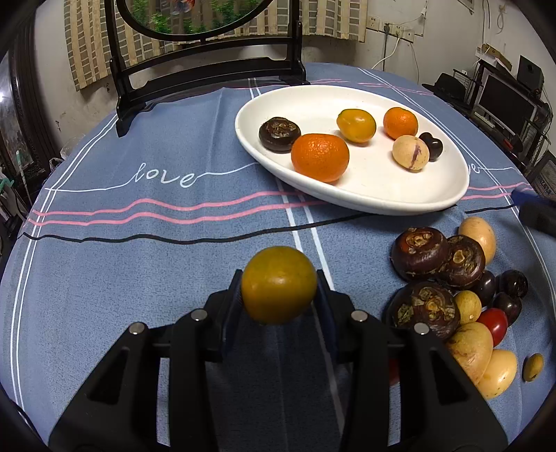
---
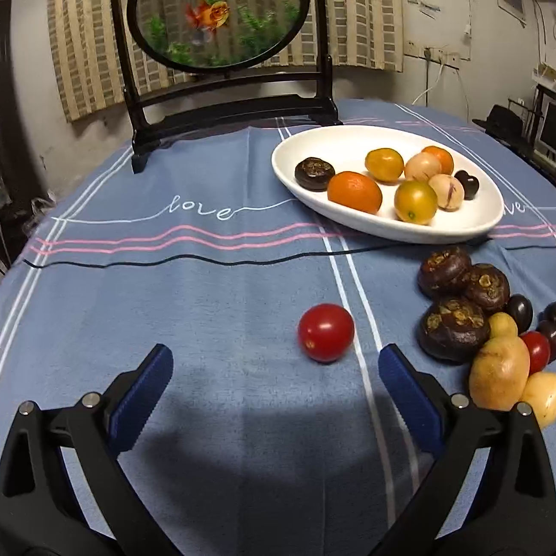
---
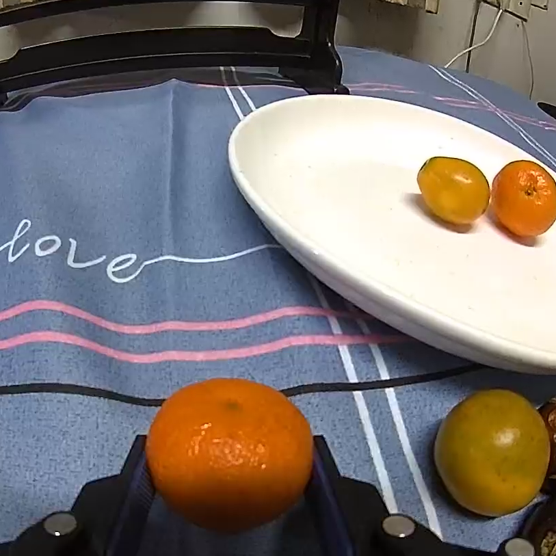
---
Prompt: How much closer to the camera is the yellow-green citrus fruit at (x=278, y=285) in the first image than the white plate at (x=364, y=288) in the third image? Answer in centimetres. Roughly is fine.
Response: 4 cm

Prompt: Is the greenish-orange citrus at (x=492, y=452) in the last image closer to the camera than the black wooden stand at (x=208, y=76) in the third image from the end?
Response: Yes

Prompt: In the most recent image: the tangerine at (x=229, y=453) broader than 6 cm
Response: No

